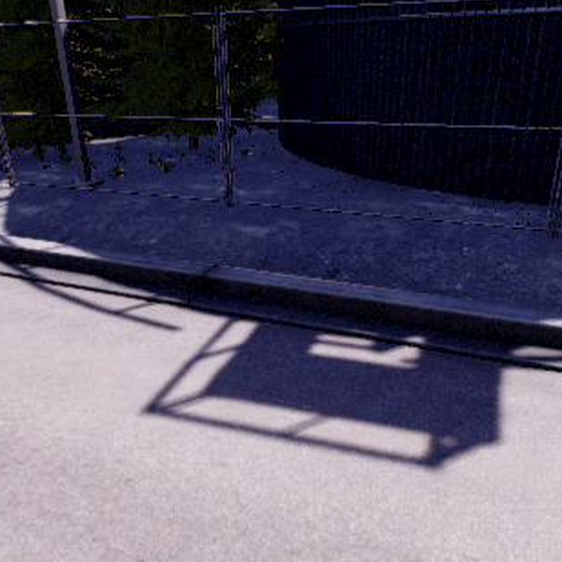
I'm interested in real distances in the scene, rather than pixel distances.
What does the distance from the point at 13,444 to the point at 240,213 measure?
6.26 meters

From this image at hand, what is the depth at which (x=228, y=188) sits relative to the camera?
1036cm

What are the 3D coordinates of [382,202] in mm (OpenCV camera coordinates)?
(1796, -1346, 10496)

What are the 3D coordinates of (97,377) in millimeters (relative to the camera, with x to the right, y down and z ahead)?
(-1728, 922, 5370)

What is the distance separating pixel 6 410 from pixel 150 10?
38.3 ft

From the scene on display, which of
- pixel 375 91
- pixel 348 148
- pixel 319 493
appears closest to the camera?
pixel 319 493

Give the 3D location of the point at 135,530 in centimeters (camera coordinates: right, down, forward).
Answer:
(-94, 161, 362)

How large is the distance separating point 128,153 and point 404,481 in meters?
13.8

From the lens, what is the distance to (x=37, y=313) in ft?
22.0

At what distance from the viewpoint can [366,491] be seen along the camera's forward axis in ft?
12.8

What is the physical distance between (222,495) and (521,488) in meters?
2.04

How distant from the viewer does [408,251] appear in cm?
842

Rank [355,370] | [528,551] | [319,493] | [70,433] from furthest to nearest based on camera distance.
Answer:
[355,370] > [70,433] > [319,493] > [528,551]

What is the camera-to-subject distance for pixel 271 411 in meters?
4.80

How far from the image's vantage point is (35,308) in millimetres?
6863

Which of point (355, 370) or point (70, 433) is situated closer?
point (70, 433)

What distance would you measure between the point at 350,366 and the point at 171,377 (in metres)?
1.67

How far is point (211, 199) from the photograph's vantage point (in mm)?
10576

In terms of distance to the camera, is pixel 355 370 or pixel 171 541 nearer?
pixel 171 541

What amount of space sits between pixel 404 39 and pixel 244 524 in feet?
31.5

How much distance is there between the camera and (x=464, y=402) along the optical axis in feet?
16.0

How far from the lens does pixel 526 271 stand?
25.2ft
